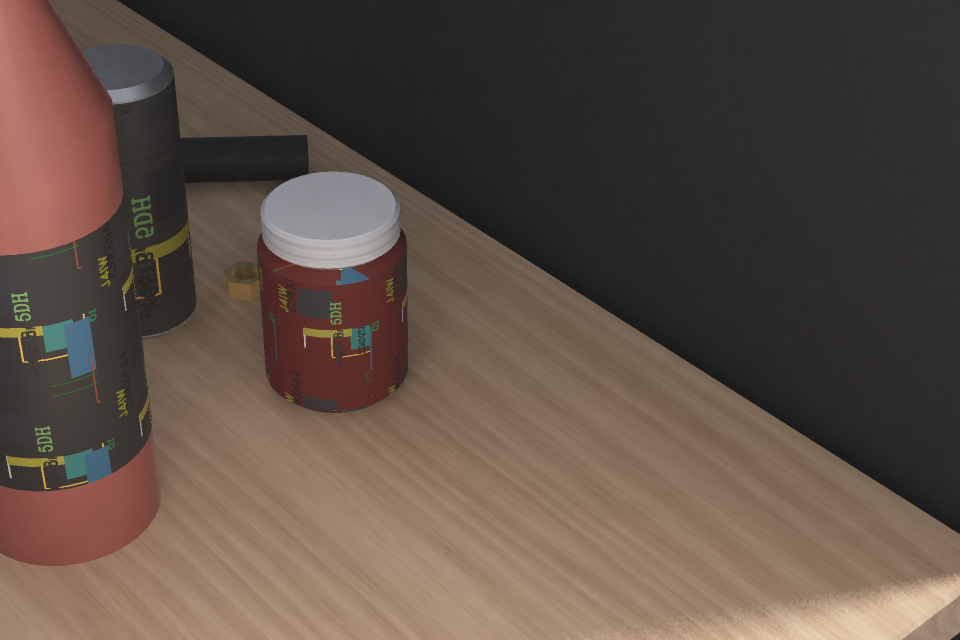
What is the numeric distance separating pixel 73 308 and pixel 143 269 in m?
0.166

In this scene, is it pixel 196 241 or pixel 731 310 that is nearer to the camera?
pixel 731 310

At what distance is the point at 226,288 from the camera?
2.768 ft

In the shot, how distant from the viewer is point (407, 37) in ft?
2.967

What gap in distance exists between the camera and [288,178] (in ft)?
3.033

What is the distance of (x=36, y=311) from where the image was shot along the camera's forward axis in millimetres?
612

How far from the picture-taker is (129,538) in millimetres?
694

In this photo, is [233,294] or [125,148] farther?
[233,294]

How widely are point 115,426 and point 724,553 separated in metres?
0.252

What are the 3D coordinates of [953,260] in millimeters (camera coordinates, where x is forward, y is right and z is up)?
(673, 188, 24)

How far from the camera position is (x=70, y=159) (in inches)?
23.16

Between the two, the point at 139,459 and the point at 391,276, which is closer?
the point at 139,459

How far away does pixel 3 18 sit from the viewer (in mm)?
568

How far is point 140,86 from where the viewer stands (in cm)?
73.7

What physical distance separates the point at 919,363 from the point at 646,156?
165mm

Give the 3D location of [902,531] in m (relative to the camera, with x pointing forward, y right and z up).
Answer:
(0.708, 0.177, -0.089)

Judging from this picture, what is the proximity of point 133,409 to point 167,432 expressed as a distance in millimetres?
88
